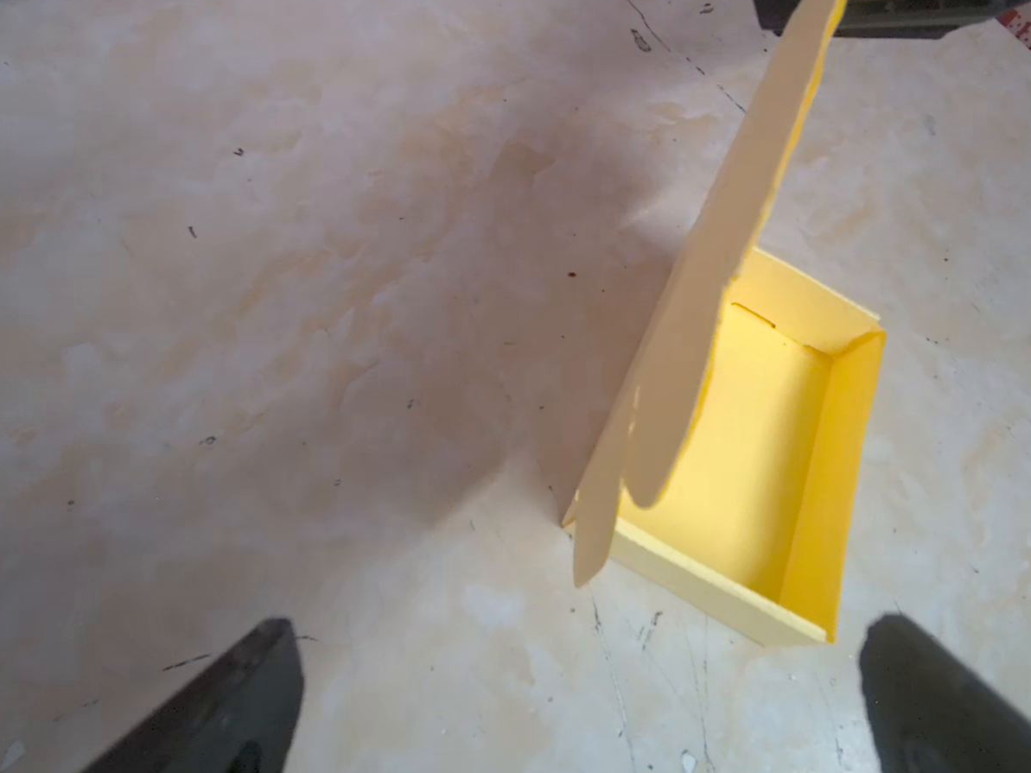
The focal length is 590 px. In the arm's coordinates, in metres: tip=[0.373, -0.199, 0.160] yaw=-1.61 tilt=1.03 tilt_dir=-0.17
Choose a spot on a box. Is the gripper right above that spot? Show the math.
Box: pixel (713, 497)
Going straight down, the gripper lands at: (494, 685)
Gap right in the picture ≈ 0.096 m
Gap up in the picture ≈ 0.071 m
Picture right, in the arm's axes = (cos(yaw), sin(yaw)) = (cos(-1.61), sin(-1.61)) = (-0.039, -0.999)
Picture up, in the arm's axes = (-sin(yaw), cos(yaw)) = (0.999, -0.039)
Move = gap right * picture right + gap up * picture up = 0.096 * (-0.039, -0.999) + 0.071 * (0.999, -0.039) = (0.067, -0.099) m
Target = tip + move = (0.373, -0.199) + (0.067, -0.099) = (0.440, -0.298) m
Length of the move = sqrt(0.067^2 + (-0.099)^2) = 0.120 m
Lined up (within 0.02 m)? 0.120 >= 0.02, so no
